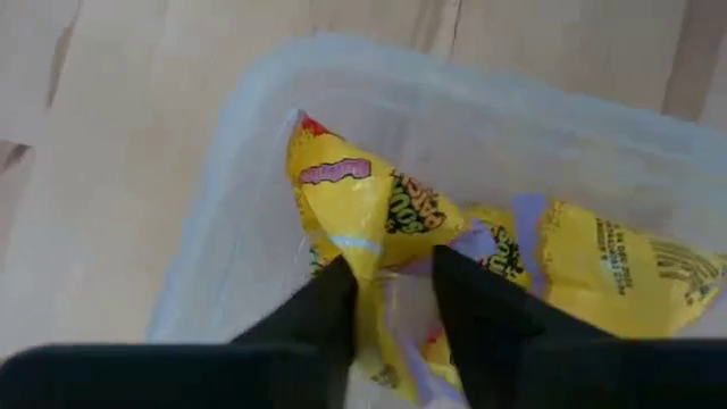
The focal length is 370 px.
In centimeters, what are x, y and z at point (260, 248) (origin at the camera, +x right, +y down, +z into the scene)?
(-4.3, 1.8, 15.3)

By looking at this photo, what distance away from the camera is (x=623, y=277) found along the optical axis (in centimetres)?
12.1

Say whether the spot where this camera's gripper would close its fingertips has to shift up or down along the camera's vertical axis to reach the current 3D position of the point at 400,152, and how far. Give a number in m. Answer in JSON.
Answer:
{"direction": "up", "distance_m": 0.040}

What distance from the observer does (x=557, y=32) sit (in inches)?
5.80

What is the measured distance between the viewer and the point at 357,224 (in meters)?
0.097

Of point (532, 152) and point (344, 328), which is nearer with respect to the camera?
point (344, 328)

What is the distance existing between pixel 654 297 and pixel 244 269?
148 millimetres

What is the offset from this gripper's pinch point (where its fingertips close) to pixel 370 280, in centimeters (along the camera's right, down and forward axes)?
(-0.9, 0.1, -1.4)

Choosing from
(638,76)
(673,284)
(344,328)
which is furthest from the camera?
(638,76)

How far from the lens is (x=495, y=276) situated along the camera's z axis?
0.084 metres

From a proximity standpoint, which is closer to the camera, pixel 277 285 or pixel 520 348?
pixel 520 348

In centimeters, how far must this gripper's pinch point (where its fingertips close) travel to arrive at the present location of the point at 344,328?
3.3

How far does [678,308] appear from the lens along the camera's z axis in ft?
0.386

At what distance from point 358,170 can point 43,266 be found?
0.156 metres

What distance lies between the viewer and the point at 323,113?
0.154 m

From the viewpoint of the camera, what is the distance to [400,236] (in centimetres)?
10.4

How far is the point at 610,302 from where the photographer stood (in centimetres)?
12.2

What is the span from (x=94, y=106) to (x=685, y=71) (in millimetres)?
248

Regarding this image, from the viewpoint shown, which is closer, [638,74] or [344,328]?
[344,328]

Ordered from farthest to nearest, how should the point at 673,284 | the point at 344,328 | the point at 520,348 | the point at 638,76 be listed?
1. the point at 638,76
2. the point at 673,284
3. the point at 344,328
4. the point at 520,348

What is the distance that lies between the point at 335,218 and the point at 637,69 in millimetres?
136

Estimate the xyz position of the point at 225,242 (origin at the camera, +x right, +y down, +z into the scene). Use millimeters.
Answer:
(-58, 16, 154)

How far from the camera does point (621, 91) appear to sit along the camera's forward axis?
143 millimetres

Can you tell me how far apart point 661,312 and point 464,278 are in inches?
3.26

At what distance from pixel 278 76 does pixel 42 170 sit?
0.382ft

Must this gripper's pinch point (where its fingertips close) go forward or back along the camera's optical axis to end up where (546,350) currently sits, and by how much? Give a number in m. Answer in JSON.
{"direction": "back", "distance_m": 0.055}

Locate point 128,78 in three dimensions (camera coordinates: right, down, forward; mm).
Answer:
(-106, -57, 165)
